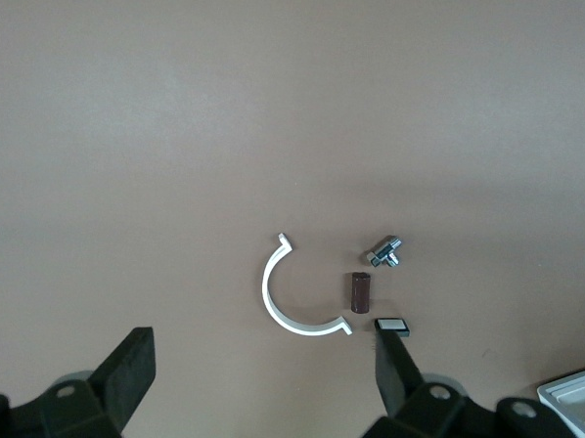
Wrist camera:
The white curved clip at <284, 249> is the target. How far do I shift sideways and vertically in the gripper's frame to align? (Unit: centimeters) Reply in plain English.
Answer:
Aligning the claw with the white curved clip at <284, 249> in the gripper's own frame takes 0.2 centimetres to the right and 4.3 centimetres down.
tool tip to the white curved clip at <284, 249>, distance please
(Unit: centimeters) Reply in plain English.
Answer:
The Euclidean distance from the gripper fingertips to the white curved clip at <284, 249> is 43.9 centimetres.
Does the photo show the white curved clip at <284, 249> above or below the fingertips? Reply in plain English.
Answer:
In the photo, the white curved clip at <284, 249> is above the fingertips.
